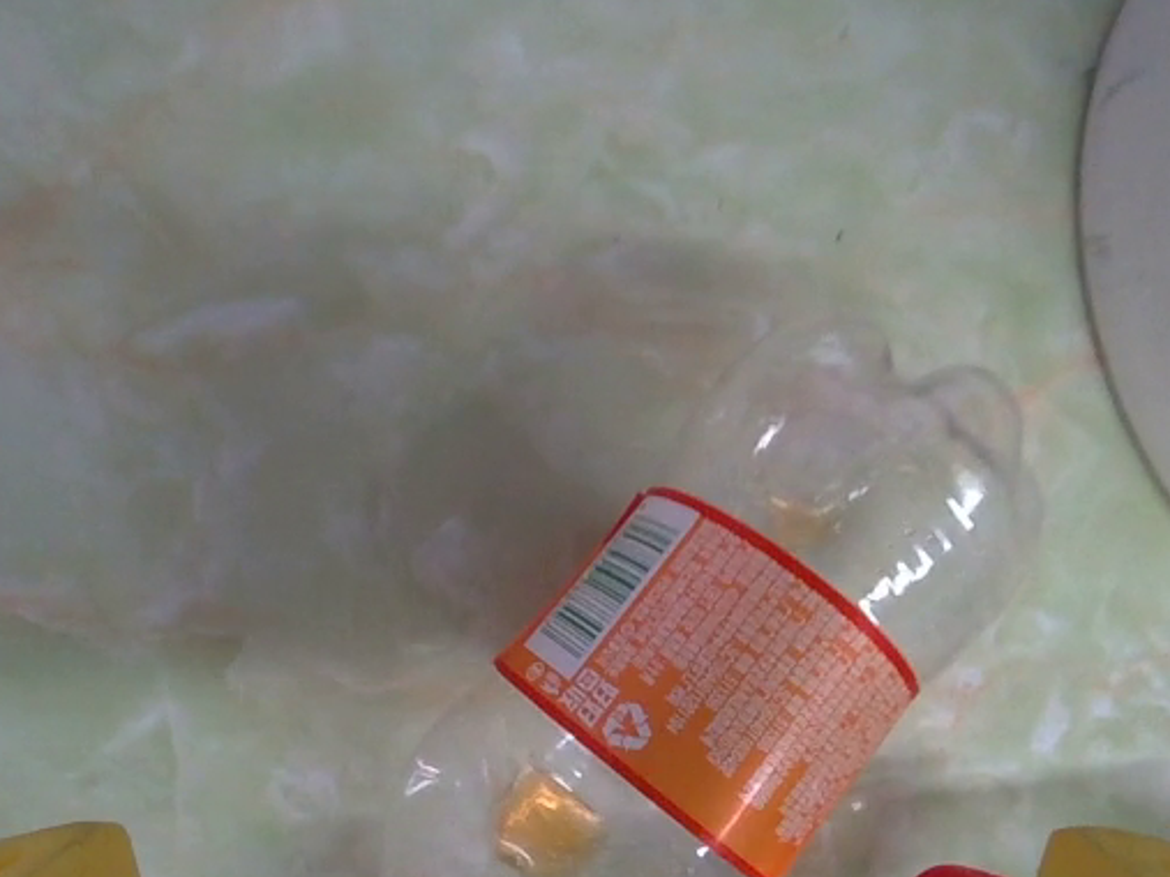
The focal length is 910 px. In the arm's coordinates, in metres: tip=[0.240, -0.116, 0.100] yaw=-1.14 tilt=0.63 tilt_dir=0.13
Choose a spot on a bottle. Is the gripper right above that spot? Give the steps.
Bottle: pixel (608, 808)
Where the gripper would land: (511, 738)
Offset right in the picture ~ 0.013 m
Offset up in the picture ~ -0.008 m
Picture right, in the arm's axes = (cos(yaw), sin(yaw)) = (cos(-1.14), sin(-1.14)) = (0.418, -0.909)
Picture up, in the arm's axes = (-sin(yaw), cos(yaw)) = (0.909, 0.418)
Move = offset right * picture right + offset up * picture up = 0.013 * (0.418, -0.909) + (-0.008) * (0.909, 0.418) = (-0.002, -0.015) m
New position = tip + move = (0.240, -0.116) + (-0.002, -0.015) = (0.238, -0.131) m
Length of the move = sqrt((-0.002)**2 + (-0.015)**2) = 0.015 m
Lined up (within 0.02 m)? 0.015 < 0.02, so yes
